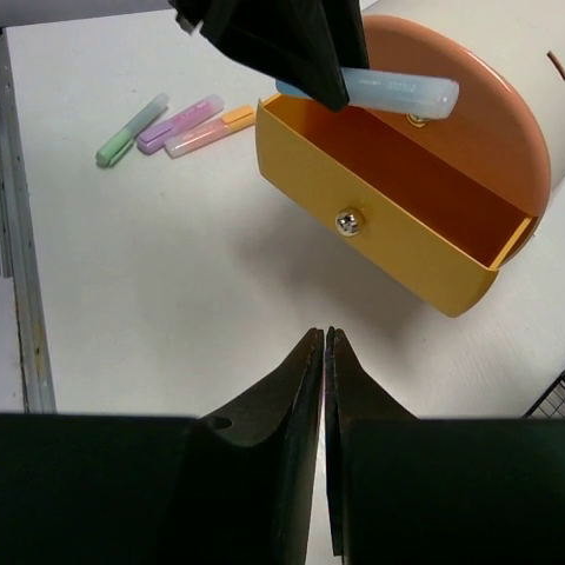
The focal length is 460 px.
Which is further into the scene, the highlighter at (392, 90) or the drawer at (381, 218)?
The drawer is farther.

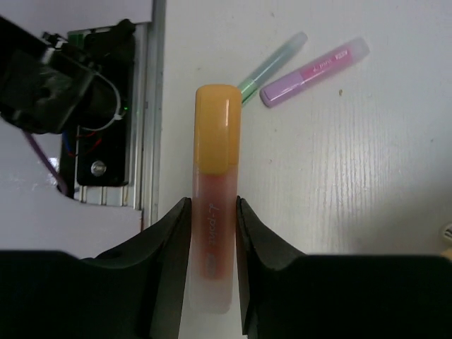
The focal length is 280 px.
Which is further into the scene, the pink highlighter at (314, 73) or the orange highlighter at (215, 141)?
The pink highlighter is farther.

